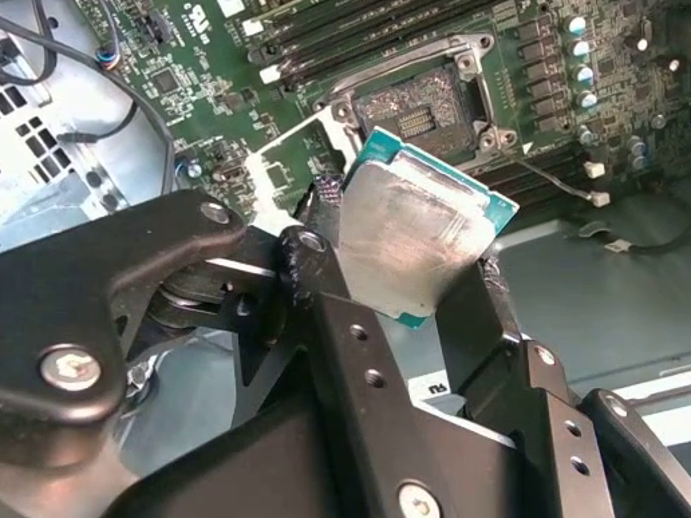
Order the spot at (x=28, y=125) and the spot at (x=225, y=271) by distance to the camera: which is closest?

Looks like the spot at (x=225, y=271).

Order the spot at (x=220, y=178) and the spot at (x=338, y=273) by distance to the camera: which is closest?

Looks like the spot at (x=338, y=273).

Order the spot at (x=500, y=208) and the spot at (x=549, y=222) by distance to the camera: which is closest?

Looks like the spot at (x=500, y=208).

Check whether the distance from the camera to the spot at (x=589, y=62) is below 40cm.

Yes

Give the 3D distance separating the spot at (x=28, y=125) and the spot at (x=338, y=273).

My estimate is 28.2cm.

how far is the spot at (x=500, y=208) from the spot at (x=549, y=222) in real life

21.3cm

